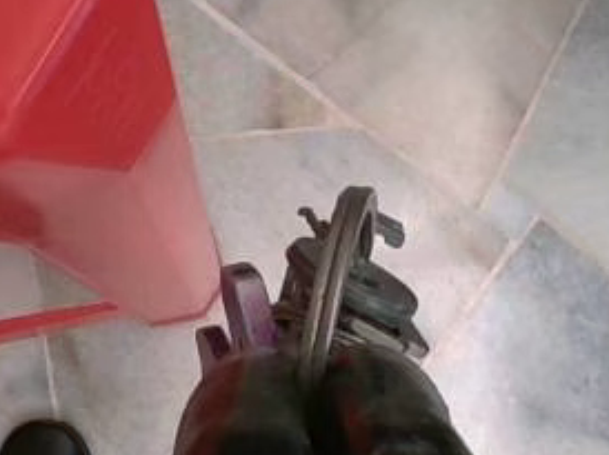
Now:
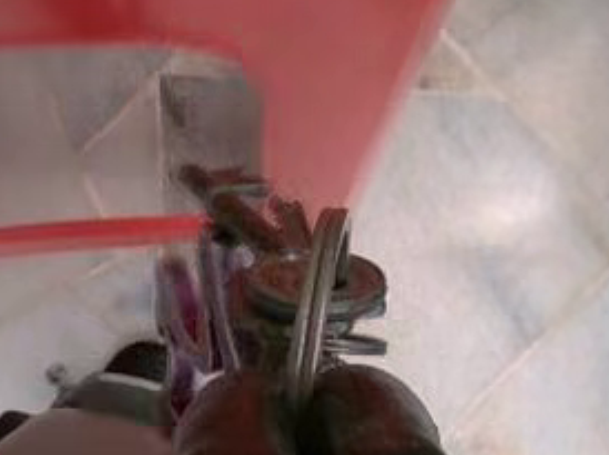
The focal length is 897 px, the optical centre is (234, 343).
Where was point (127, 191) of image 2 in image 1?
[0, 277]
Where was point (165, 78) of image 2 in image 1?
hidden
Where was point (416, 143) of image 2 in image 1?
[278, 183]
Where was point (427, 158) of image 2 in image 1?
[292, 196]
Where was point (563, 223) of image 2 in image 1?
[435, 238]
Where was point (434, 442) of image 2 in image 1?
on the gripper
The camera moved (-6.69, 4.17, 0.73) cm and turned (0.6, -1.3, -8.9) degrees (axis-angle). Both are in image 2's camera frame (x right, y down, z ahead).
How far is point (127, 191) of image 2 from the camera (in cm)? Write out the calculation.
In image 1: (0, 277)
Lens distortion: small
Corrected for the turn = (0, 277) rotated by (-0.6, 1.3, 8.9) degrees = (34, 253)
Parallax in x = 34 - 127 = -93 px
Pixels from centre = 34 - 234 = -200 px
Depth = (focal length * move right - pixels from centre * move ahead) / parallax = (897 * (-6.69) - (-200) * 0.73) / (-93) = (-6000.93 - (-146)) / (-93) = -5854.93 / (-93) = 63.0 cm
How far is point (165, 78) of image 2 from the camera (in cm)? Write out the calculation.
In image 1: hidden, so can't triangulate
Estimated depth: about 62.2 cm
